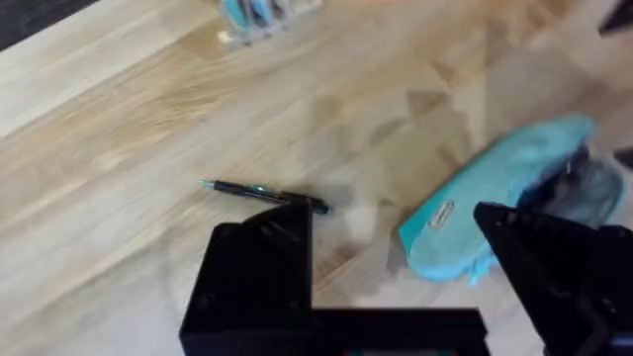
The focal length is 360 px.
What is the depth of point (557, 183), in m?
0.394
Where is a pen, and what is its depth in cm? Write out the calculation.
Pixel: (265, 194)
Opposite edges: (207, 181), (330, 208)
Span in pixels = sqrt((330 - 207)^2 + (208 - 181)^2) = 126 px
True span: about 13.8 cm
Depth = focal length * true span / span in pixels = 360 * 13.8 / 126 = 39.4 cm
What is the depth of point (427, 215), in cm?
39.2
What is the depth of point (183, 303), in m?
0.380
